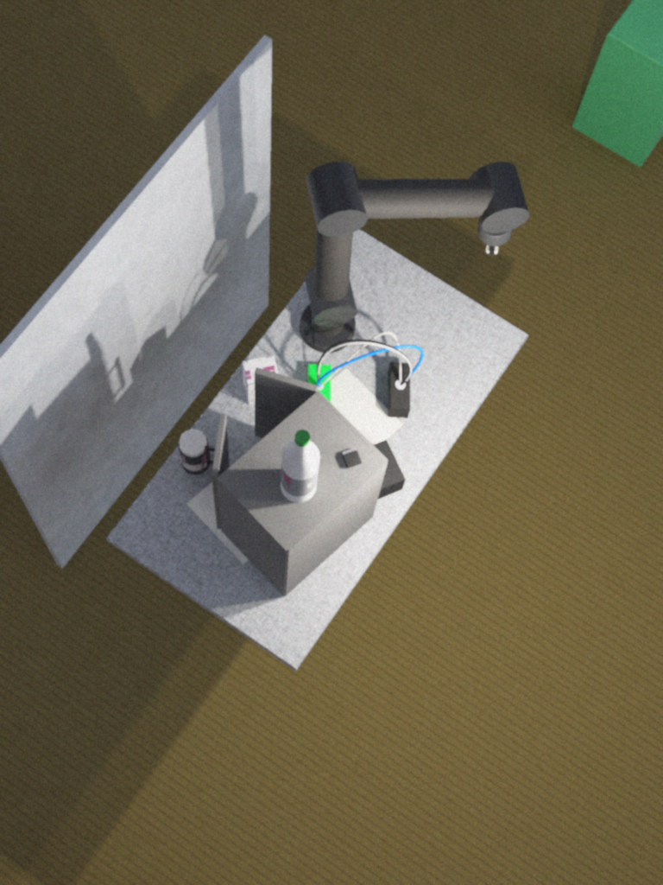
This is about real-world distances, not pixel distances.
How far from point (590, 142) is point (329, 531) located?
2.246 m

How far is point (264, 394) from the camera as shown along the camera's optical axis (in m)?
3.121

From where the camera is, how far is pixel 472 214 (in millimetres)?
2999

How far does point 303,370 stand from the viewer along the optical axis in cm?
346.7

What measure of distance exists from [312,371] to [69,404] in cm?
60.4

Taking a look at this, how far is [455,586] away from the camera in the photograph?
415.4cm

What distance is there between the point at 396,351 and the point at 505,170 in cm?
48.7

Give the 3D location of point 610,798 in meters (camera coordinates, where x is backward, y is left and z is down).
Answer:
(-3.961, -0.807, 1.026)

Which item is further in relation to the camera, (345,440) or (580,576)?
(580,576)

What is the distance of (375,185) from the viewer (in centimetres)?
289.3

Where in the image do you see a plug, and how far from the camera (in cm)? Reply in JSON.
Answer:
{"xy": [351, 458], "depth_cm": 295.0}

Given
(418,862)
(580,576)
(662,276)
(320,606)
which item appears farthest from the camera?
(662,276)

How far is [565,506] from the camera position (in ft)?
13.973

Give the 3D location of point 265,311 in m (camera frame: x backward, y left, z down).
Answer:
(-4.436, 0.214, -0.423)

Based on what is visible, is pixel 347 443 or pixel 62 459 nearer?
pixel 347 443

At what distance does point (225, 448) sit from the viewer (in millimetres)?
3094

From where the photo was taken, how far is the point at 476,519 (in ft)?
13.876

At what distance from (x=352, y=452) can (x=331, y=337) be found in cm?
58.6

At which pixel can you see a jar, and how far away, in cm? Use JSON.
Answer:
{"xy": [193, 452], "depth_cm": 322.7}
